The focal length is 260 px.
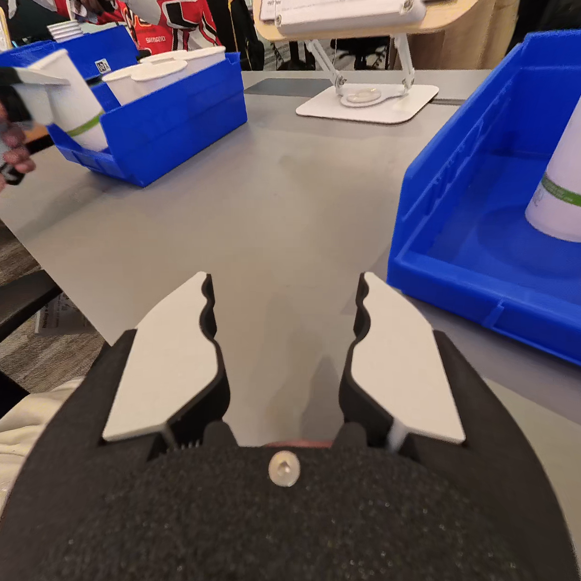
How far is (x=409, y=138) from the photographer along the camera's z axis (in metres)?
0.375

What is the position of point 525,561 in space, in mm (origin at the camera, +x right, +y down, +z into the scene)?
(38, 44, 42)

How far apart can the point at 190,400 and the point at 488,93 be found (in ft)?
0.968

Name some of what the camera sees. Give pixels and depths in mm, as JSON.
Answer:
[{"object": "stand", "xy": [362, 16], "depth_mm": 321}]

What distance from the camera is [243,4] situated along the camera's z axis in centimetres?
122.7

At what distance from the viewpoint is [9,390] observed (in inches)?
14.56

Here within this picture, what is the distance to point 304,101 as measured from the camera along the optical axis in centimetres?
54.4

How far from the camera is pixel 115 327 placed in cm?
23.4

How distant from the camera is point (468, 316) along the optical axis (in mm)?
166

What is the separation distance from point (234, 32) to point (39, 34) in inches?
116.20

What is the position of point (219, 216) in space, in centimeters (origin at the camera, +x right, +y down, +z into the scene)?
(-9.0, -9.4, 32.3)

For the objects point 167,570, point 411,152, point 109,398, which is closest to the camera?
point 167,570

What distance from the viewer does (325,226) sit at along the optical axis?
280 millimetres

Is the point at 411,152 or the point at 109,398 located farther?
the point at 411,152

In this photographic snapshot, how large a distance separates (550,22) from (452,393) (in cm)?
194.0

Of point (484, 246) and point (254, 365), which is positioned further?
point (484, 246)

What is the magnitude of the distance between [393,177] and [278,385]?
0.284m

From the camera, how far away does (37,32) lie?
2569 millimetres
